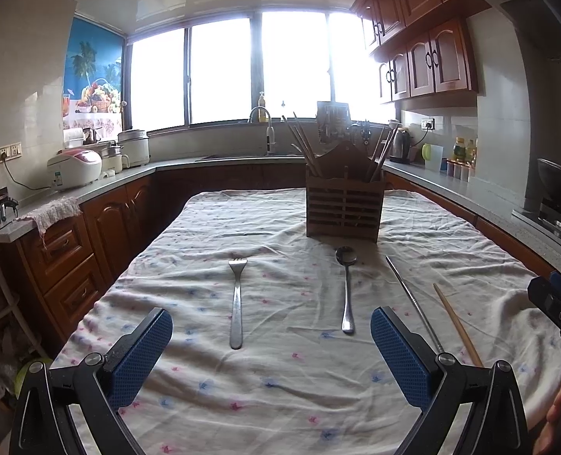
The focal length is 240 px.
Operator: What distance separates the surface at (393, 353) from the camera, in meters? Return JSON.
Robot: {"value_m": 0.082}
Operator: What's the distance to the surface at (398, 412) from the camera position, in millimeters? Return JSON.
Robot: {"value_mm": 138}
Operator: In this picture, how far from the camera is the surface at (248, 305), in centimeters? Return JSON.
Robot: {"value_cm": 28.0}
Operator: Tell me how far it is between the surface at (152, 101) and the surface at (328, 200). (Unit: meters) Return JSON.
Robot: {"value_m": 2.340}
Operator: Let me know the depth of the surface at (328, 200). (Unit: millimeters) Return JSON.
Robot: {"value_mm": 444}
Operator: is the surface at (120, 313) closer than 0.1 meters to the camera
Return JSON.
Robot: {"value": false}
